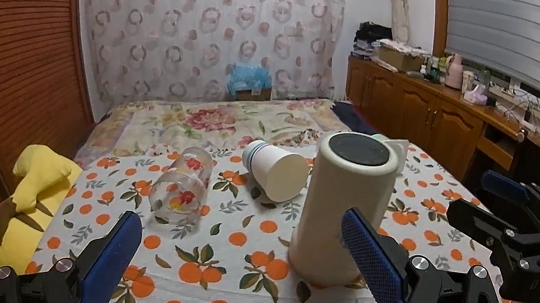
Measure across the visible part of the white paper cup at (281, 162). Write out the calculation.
Actual size ≈ 6.4 cm
Opposite edges: (256, 181), (295, 153)
Apparent size = sqrt((295 - 256)^2 + (181 - 153)^2) = 48 px
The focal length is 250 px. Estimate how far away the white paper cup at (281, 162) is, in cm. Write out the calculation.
Distance from the camera = focal length * actual size / apparent size = 250 * 6.4 / 48 = 33.3 cm
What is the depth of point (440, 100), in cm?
113.8
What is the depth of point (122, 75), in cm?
200.1
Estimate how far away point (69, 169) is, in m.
0.500
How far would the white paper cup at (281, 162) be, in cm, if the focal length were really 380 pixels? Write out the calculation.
Distance from the camera = focal length * actual size / apparent size = 380 * 6.4 / 48 = 50.7 cm
